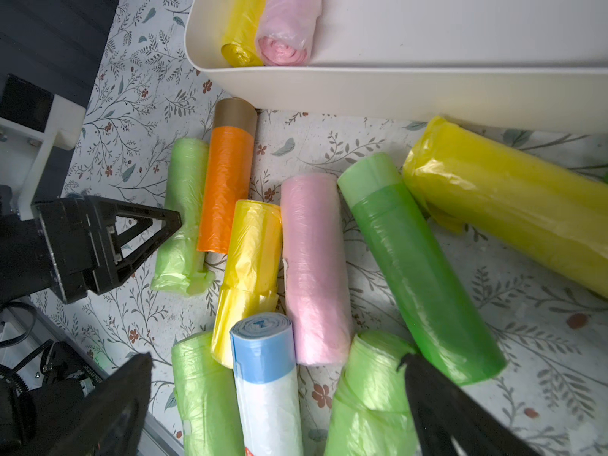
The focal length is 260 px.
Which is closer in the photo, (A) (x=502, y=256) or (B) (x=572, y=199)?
(B) (x=572, y=199)

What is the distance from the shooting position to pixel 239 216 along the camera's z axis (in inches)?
8.57

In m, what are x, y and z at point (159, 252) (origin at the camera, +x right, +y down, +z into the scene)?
(-0.149, 0.023, 0.249)

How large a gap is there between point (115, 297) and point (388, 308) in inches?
13.59

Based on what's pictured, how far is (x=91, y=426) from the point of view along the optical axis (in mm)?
63

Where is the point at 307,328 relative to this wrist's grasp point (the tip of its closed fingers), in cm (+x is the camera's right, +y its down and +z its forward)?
(1.0, 1.8, 9.0)

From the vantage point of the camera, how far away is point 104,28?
0.47 meters

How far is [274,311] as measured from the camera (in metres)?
0.22

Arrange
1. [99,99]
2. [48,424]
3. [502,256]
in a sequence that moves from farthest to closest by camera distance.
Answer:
[99,99]
[48,424]
[502,256]

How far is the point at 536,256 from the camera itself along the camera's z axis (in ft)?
0.53

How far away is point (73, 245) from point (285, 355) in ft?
0.54

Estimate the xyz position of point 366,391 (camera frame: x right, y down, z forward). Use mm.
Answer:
(38, 97, 170)

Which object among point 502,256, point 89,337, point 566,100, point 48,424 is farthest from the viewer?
point 89,337

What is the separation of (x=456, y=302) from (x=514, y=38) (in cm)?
19.1

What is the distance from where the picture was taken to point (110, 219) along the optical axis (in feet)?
0.59

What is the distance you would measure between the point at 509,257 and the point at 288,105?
0.690ft

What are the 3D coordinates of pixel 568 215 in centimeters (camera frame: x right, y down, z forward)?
(13.8, -0.6, 14.9)

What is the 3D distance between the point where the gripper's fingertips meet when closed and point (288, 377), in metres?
0.10

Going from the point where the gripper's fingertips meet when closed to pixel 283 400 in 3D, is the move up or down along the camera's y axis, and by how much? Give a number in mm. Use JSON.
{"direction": "down", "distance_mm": 62}

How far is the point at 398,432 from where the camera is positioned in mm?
160

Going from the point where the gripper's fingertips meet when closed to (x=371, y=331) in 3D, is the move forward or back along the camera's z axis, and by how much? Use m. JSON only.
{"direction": "forward", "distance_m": 0.097}

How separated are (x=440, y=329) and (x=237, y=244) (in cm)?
15.5

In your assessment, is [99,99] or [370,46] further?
[99,99]

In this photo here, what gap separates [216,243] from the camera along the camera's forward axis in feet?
0.77

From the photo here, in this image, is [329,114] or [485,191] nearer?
[485,191]

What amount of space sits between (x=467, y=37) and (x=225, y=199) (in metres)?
0.24

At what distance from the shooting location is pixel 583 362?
0.17 m
